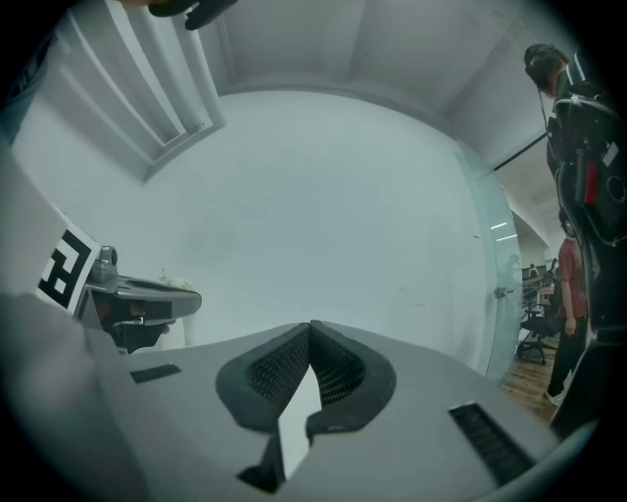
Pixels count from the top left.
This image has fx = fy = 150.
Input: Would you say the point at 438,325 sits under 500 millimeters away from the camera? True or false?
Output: False.
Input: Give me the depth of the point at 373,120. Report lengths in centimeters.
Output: 88.3 centimeters.
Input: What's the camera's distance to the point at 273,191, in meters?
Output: 0.664 meters.
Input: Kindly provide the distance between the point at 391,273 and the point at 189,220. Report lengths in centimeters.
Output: 100.0 centimeters.
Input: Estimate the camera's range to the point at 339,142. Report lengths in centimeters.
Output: 77.7 centimeters.
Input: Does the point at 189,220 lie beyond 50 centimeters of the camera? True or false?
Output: True.
